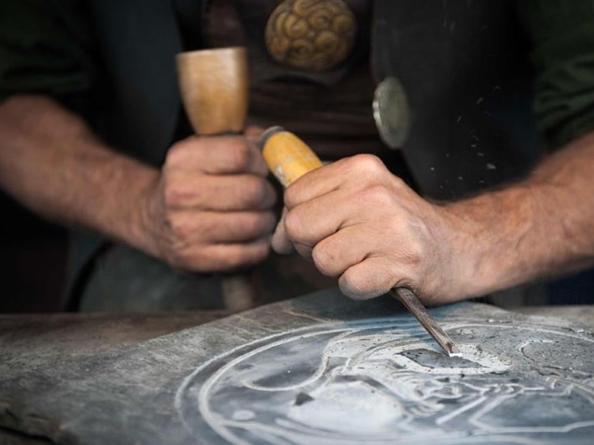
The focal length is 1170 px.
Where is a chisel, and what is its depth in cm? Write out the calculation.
Position in the image: (303, 161)
Edges: (266, 130), (457, 356)
Apparent size = √((457 - 266)² + (356 - 130)²) = 296 px
Real size ≈ 20.0 cm
Distance = focal length · real size / apparent size = 1170 · 20.0 / 296 = 79.1 cm
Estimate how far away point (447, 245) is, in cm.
77.6
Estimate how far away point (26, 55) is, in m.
1.024
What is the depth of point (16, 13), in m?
1.019
